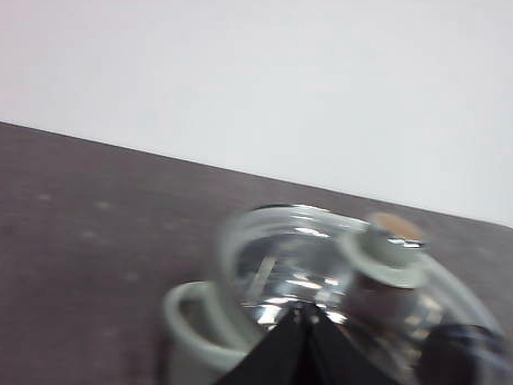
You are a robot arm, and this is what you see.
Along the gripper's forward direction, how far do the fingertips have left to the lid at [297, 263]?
About 0.303 m.
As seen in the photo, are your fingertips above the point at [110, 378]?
Yes.
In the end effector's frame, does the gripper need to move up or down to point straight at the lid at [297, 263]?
Down.
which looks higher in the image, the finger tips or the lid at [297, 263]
The lid at [297, 263].
